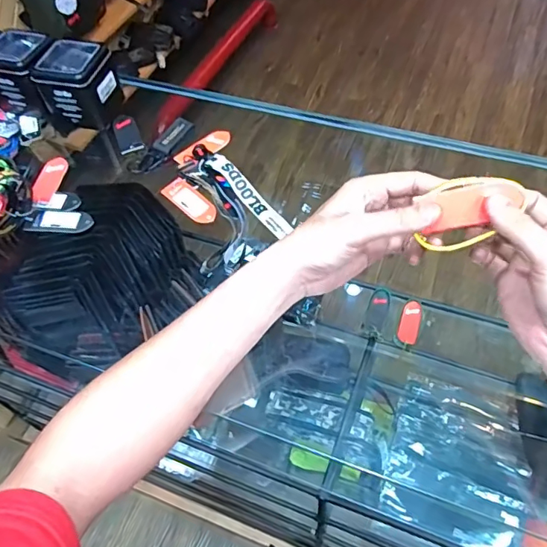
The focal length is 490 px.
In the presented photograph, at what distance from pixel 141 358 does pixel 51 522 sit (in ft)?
0.407

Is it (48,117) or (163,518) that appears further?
(163,518)

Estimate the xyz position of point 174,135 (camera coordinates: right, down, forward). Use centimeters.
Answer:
(-12.1, -16.9, 59.9)

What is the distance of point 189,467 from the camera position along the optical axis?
98.6 cm

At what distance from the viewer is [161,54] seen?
7.291ft

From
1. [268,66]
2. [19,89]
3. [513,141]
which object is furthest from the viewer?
[268,66]

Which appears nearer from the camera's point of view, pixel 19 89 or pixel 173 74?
pixel 19 89

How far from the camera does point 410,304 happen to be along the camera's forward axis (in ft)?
2.535

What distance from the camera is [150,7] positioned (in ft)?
7.390

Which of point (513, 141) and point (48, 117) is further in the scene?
point (513, 141)

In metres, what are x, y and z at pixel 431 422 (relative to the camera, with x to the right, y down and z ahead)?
(0.324, 0.304, 1.002)

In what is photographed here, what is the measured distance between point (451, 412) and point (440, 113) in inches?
69.72

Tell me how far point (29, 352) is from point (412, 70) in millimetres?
2349

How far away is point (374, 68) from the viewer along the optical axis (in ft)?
8.577

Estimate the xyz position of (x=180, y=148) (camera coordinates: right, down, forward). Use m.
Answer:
(-0.114, -0.154, 0.604)

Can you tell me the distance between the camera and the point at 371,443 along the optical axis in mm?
909

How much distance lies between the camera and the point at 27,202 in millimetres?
551

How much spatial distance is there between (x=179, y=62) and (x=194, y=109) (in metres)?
0.246

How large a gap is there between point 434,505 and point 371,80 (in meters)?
2.181

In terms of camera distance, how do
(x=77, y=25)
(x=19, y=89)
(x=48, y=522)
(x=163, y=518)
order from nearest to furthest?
(x=48, y=522) < (x=19, y=89) < (x=163, y=518) < (x=77, y=25)

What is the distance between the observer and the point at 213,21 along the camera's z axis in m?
2.609

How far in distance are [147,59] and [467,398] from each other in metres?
1.871

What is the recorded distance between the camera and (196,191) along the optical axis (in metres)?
0.557
